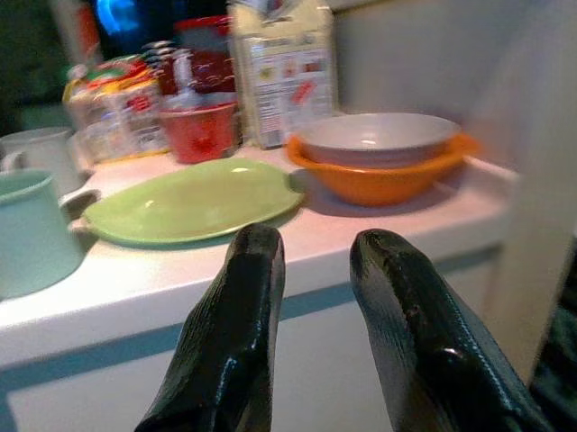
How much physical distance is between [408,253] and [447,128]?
0.360 m

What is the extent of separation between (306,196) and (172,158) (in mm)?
330

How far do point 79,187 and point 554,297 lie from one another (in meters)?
0.628

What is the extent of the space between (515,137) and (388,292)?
0.353 m

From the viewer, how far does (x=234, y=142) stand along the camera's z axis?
0.607 metres

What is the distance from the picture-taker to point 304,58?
575mm

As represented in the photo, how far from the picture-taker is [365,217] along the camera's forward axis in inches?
14.10

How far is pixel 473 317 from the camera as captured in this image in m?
0.065

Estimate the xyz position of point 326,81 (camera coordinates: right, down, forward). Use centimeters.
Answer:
(6.2, -21.3, 59.6)

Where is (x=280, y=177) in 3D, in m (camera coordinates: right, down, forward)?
(-0.010, -0.044, 0.467)

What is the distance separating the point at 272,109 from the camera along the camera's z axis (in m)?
0.596

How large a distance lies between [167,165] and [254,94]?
0.189 m

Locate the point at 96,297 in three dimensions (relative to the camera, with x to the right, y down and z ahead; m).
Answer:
(-0.149, 0.066, 0.281)

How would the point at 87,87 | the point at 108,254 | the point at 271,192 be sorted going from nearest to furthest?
the point at 108,254 → the point at 271,192 → the point at 87,87

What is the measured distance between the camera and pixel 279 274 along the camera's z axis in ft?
0.287

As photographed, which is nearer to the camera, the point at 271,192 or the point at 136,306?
the point at 136,306

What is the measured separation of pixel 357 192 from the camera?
0.355 m

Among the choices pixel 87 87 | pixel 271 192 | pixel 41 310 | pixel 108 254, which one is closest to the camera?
pixel 41 310

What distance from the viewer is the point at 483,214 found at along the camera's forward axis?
345 millimetres

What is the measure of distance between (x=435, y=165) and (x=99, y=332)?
311 mm

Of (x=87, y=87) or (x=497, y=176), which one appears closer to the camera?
(x=497, y=176)

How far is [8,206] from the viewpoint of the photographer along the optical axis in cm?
25.4

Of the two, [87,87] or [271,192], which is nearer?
[271,192]
